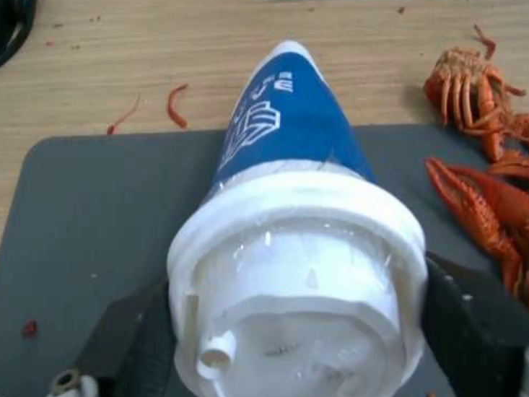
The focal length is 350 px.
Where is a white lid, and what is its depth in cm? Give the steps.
Location: (297, 343)
Opposite edges: (173, 313), (420, 296)
Span in the image = sqrt((420 - 173)**2 + (313 - 296)**2) = 248 px
Actual span ~ 8.3 cm
Depth = focal length * actual span / span in the image = 350 * 8.3 / 248 = 11.7 cm
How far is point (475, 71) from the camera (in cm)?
23.5
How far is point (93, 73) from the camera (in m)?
0.253
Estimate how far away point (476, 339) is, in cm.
9.4
